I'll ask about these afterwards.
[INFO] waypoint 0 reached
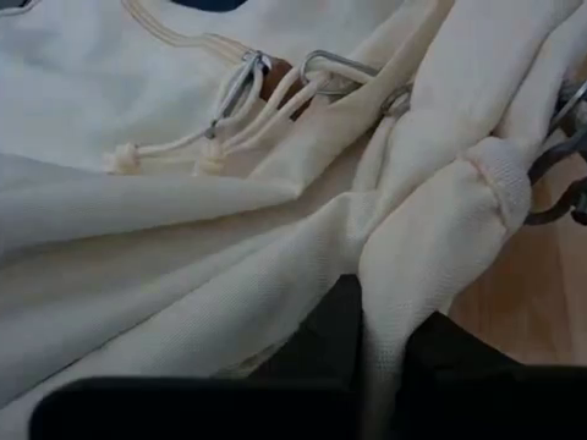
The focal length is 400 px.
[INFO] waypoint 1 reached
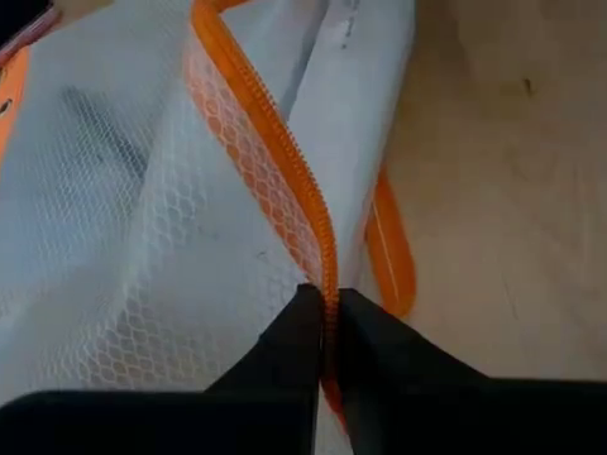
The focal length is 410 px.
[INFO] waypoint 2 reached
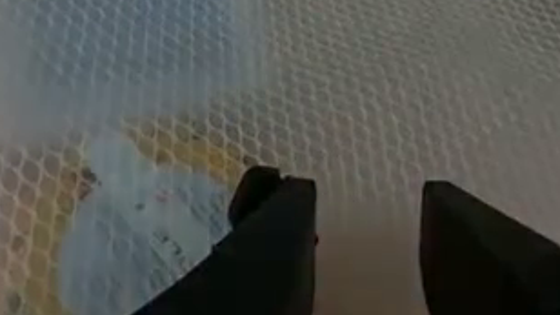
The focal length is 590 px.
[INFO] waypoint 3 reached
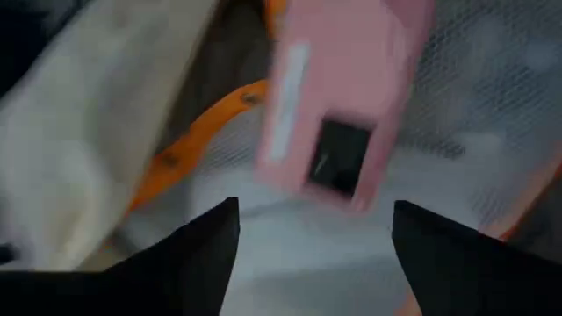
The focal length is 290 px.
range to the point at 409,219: 8.6 centimetres
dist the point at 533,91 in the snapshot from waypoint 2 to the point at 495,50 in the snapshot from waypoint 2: 1.6 centimetres
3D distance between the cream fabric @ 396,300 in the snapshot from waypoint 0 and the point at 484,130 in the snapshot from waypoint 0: 5.1 centimetres
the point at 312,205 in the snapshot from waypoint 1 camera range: 10.8 centimetres
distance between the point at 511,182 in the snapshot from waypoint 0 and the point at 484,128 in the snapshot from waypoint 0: 1.8 centimetres
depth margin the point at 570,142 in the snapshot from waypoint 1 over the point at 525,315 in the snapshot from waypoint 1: 2.9 centimetres
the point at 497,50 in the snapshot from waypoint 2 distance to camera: 16.7 centimetres
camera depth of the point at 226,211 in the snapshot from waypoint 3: 8.9 centimetres
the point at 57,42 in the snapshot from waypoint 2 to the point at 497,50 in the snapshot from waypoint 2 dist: 12.2 centimetres
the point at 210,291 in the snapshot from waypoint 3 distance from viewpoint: 7.4 centimetres
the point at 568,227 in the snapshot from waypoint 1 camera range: 18.2 centimetres
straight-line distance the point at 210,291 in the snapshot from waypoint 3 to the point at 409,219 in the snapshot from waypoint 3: 6.1 centimetres
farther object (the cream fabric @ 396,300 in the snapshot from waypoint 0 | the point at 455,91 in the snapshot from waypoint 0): The point at 455,91 in the snapshot from waypoint 0
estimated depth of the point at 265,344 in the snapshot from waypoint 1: 6.9 centimetres
